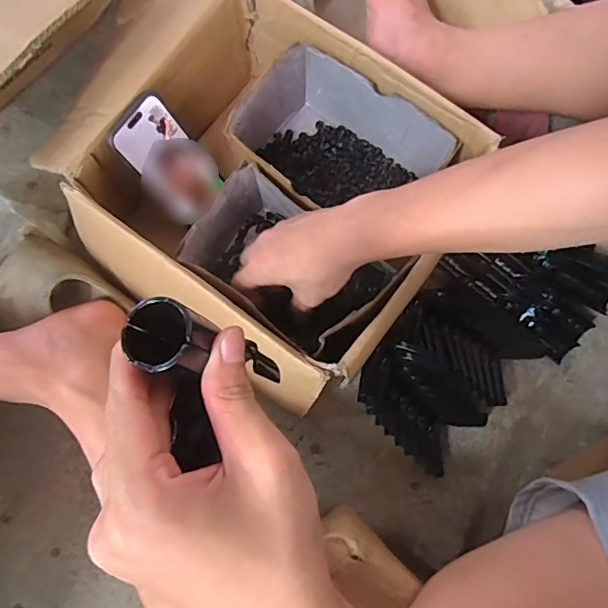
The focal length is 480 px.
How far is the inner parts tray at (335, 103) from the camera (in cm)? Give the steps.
Opposite edges: (265, 71), (440, 170)
Real span across the line of sight: about 22.3 cm
Span in the image = sqrt((440 - 265)^2 + (170 - 71)^2) = 201 px
Depth = focal length * real span / span in the image = 480 * 22.3 / 201 = 53.3 cm
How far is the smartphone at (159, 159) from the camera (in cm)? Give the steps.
Opposite edges: (125, 112), (209, 208)
Real span across the line of sight: about 13.4 cm
Span in the image = sqrt((209 - 125)^2 + (208 - 112)^2) = 128 px
Depth = focal length * real span / span in the image = 480 * 13.4 / 128 = 50.2 cm
